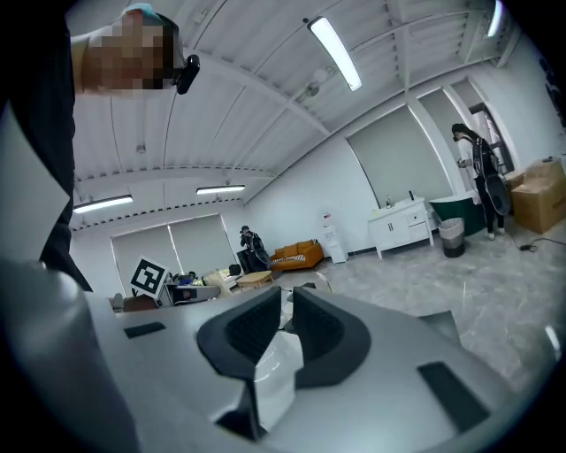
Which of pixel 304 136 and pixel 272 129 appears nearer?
pixel 272 129

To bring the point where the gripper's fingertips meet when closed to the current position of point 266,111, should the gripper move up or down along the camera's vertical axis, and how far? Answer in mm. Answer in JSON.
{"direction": "up", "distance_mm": 1724}

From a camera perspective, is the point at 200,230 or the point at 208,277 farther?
the point at 200,230

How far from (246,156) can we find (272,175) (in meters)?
1.149

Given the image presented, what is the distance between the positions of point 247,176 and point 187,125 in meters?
1.785

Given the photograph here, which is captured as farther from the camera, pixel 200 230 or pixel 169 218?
pixel 200 230

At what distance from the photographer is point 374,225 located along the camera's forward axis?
205.9 cm

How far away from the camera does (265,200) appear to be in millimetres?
4319

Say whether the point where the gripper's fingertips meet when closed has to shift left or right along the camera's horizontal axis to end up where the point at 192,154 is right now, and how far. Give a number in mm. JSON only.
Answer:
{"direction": "left", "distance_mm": 1611}

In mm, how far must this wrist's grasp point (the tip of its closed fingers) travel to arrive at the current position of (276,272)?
4100

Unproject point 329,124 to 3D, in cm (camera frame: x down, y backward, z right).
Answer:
(-208.0, -240.3, 87.3)

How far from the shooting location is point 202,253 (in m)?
3.579

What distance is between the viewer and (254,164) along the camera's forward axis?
118.57 inches

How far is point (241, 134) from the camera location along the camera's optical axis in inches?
76.59

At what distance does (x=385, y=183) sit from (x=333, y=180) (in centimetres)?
109.8

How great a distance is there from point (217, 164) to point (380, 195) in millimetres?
3373

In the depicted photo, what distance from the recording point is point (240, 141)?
2.073m

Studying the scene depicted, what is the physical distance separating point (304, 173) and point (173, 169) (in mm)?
2861

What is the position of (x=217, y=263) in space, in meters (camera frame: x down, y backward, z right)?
(1.298, -3.809, -2.242)

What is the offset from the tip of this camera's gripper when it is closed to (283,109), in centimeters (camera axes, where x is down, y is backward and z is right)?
(-170.9, -150.8, -6.6)

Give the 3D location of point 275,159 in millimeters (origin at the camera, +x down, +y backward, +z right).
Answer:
(-1580, -3190, -326)

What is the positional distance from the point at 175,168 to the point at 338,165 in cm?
326.5

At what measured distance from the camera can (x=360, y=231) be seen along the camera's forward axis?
8.842ft

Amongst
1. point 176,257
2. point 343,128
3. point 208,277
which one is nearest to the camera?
point 208,277

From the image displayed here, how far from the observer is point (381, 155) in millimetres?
2198

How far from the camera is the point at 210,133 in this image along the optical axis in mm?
1623

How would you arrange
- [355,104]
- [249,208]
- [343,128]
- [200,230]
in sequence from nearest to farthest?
[355,104] → [343,128] → [200,230] → [249,208]
